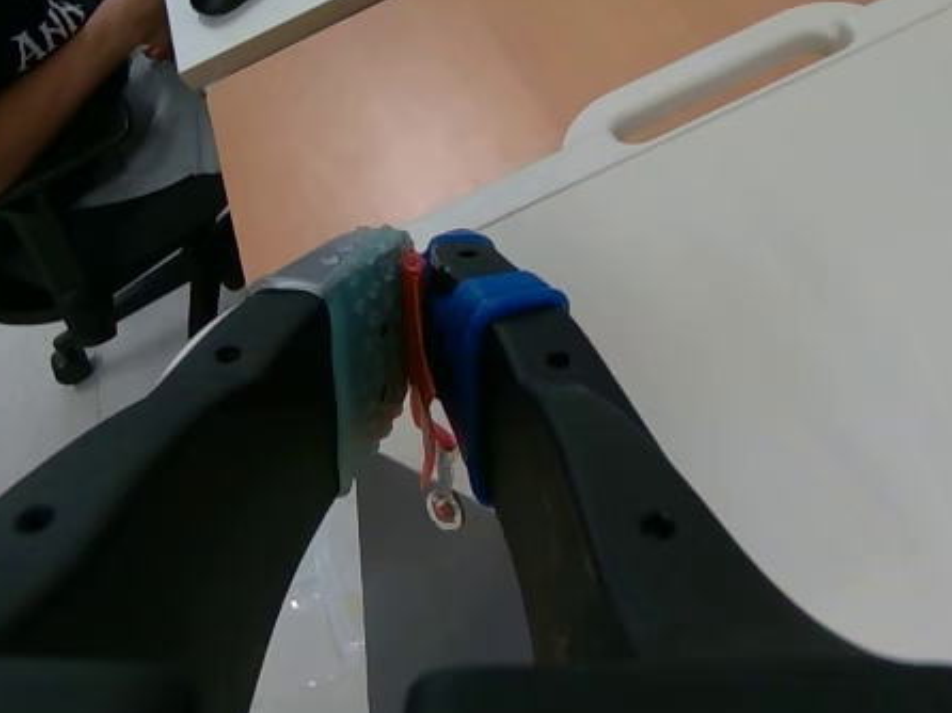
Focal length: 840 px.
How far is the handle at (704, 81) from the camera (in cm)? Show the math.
Physical span: about 13.5 cm
Endpoints: (568, 148), (857, 7)
Span in pixels = sqrt((857 - 568)^2 + (148 - 7)^2) = 322 px
Depth = focal length * physical span / span in pixels = 840 * 13.5 / 322 = 35.2 cm
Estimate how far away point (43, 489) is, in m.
0.067
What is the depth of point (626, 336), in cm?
28.5
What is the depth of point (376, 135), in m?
0.693
